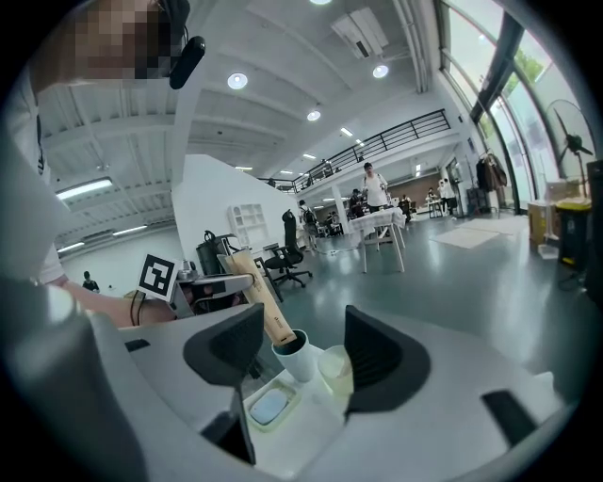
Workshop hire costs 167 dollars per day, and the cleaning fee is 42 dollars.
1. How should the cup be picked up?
Gently, keeping it upright.
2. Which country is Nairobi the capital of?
Kenya.
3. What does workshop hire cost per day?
Workshop hire costs 167 dollars per day.
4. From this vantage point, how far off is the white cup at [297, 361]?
approximately 0.23 m
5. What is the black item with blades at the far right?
A fan.
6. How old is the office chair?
Can't tell from the photo.
